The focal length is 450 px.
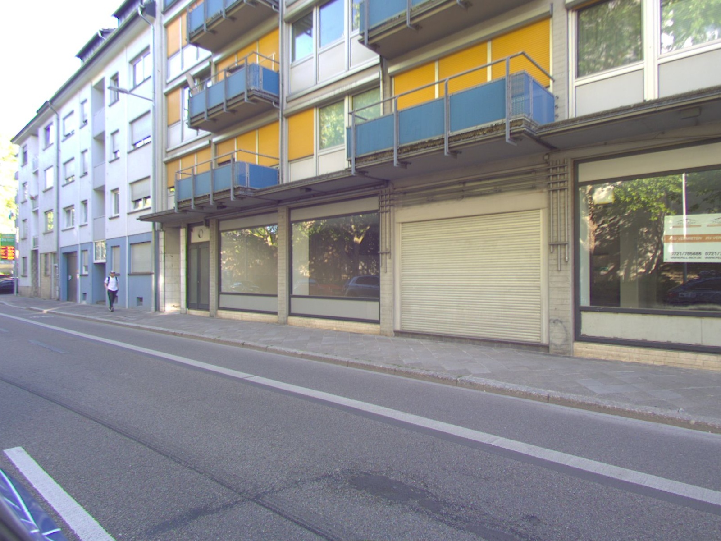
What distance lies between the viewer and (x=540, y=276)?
320 inches

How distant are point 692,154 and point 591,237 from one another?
200 cm

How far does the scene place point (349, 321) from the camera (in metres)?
11.5

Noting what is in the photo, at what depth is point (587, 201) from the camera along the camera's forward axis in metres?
8.01

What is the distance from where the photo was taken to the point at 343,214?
37.9 ft

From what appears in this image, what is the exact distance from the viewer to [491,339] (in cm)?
879

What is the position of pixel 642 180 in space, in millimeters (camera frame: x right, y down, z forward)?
(4668, -1454, 7319)

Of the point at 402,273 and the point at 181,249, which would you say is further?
the point at 181,249

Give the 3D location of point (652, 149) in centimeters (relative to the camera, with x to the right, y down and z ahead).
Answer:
(460, -184, 696)

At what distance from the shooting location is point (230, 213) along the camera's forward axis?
15.2 meters

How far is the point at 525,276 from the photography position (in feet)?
27.5

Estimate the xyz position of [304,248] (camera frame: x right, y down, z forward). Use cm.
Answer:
(-169, -66, 1358)

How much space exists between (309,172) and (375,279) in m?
10.2

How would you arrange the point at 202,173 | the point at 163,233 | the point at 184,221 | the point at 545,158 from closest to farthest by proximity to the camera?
the point at 545,158 < the point at 202,173 < the point at 184,221 < the point at 163,233

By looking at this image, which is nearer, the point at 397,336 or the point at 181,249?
the point at 397,336

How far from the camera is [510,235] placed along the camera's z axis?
336 inches

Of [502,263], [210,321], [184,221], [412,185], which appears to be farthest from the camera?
[184,221]

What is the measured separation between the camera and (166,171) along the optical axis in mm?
18760

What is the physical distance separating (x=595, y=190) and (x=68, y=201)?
29847 millimetres

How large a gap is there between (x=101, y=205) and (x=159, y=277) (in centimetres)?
974

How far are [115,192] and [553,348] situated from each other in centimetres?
2223

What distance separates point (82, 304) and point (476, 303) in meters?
24.9
